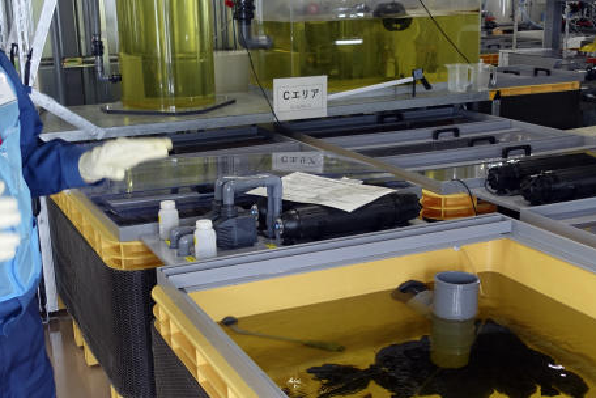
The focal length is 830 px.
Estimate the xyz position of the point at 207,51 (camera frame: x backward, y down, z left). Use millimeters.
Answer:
(-3466, -605, 376)

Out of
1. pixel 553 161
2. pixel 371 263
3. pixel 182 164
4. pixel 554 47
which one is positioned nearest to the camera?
pixel 371 263

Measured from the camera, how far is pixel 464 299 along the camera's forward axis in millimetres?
1845

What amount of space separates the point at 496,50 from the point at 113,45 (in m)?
3.30

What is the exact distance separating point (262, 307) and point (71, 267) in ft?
4.83

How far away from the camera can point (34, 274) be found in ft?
5.45

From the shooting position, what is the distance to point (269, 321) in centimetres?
182

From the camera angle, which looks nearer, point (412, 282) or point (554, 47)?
point (412, 282)

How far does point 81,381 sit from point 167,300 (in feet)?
5.26

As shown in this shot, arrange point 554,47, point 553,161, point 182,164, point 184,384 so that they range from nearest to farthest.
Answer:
point 184,384
point 553,161
point 182,164
point 554,47

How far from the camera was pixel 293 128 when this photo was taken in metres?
3.57

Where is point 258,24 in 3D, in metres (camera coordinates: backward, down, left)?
(-3.82, -0.79, 0.18)

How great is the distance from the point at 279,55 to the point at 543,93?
55.7 inches

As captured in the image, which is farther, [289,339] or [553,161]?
[553,161]

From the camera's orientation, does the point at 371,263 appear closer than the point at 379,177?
Yes

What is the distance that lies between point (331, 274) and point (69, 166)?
63 cm

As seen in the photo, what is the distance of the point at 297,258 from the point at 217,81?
2.35m

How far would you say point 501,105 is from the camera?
13.7ft

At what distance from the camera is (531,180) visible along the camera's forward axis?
2283 mm

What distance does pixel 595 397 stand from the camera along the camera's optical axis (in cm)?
164

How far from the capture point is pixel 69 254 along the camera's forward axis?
3082mm

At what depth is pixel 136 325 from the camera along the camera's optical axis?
2355mm

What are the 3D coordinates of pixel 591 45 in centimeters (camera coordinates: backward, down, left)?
(-697, -127, -244)
